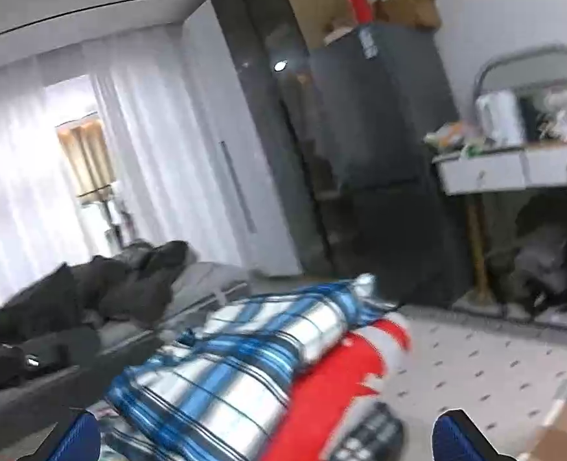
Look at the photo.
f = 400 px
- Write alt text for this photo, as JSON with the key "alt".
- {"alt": "A tilted view of a room with plaid and red fabric piled in the foreground, a dark fridge, sheer curtains and a white-drawered table."}
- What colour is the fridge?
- Dark grey
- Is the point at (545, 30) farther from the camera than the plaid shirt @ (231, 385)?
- Yep.
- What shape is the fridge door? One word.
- Rectangular
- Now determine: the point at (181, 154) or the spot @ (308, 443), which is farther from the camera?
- The point at (181, 154).
